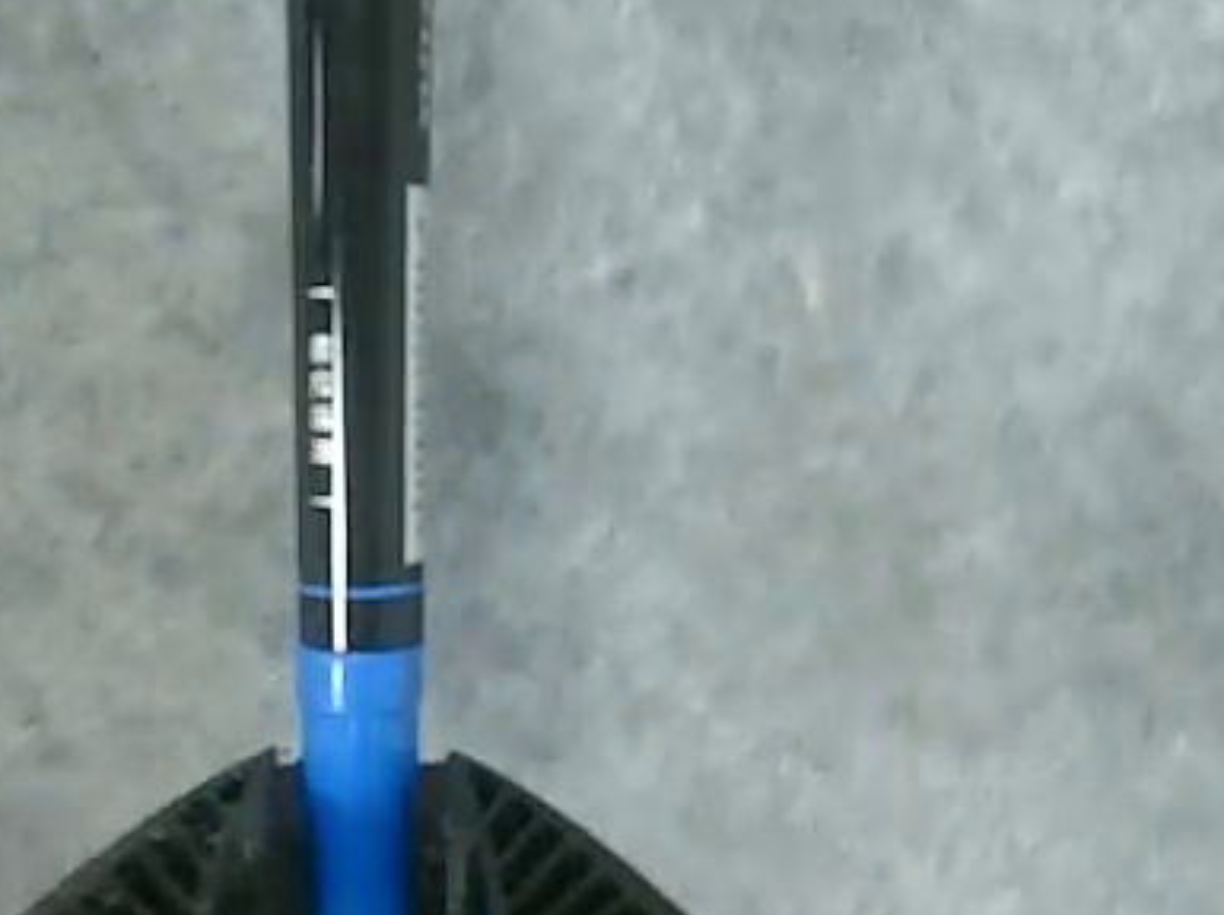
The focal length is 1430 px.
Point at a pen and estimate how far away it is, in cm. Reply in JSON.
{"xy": [354, 344], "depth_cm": 12.3}
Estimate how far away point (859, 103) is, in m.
0.174
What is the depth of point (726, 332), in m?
0.184
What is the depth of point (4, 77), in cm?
17.3
